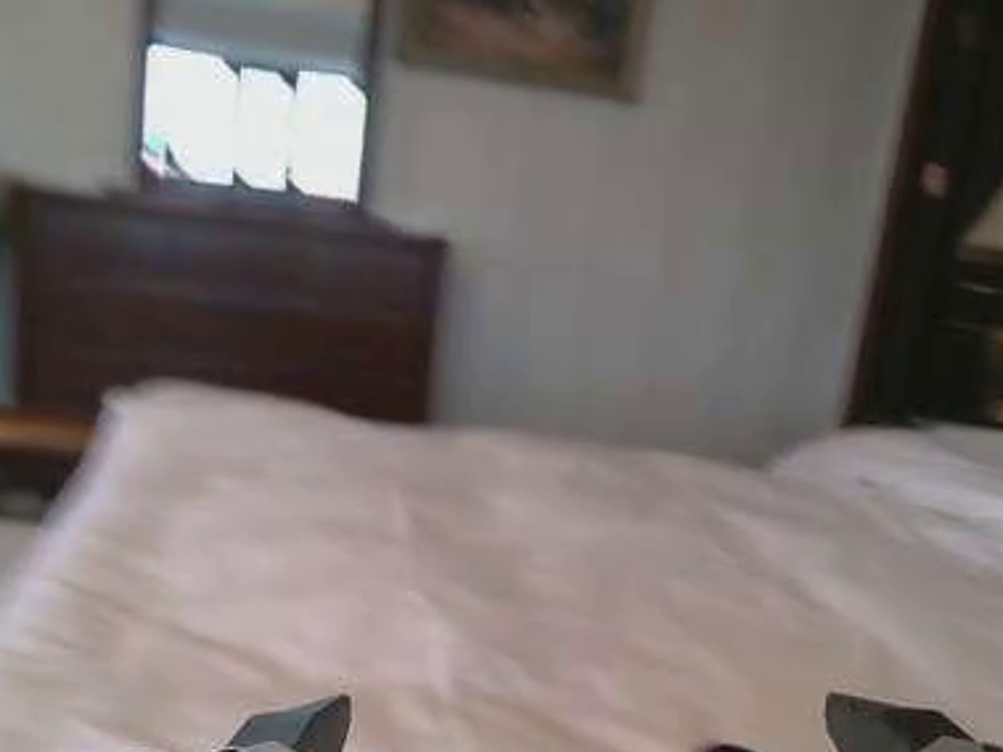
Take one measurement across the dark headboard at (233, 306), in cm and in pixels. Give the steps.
Real size ≈ 111.0 cm
Opposite edges: (19, 300), (434, 313)
Size in the image = sqrt((434 - 19)^2 + (313 - 300)^2) = 415 px
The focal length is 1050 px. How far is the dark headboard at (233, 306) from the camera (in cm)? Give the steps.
Depth = focal length * real size / size in the image = 1050 * 111.0 / 415 = 280.8 cm
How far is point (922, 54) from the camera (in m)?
3.474
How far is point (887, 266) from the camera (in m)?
3.605
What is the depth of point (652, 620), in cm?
83.8
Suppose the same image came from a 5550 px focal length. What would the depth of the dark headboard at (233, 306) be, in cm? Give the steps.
Depth = focal length * real size / size in the image = 5550 * 111.0 / 415 = 1484.5 cm
